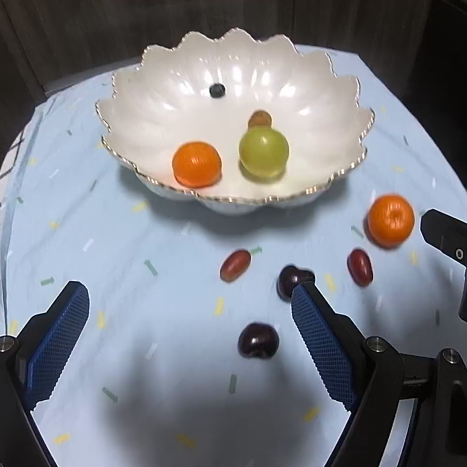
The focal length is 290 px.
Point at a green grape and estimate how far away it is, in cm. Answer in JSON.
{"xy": [263, 148], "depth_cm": 25.3}
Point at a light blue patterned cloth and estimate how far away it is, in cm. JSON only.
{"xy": [158, 409], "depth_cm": 18.0}
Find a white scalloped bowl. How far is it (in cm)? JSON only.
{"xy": [160, 105], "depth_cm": 35.1}
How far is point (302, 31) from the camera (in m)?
0.556
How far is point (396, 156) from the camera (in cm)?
28.3
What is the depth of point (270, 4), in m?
0.497
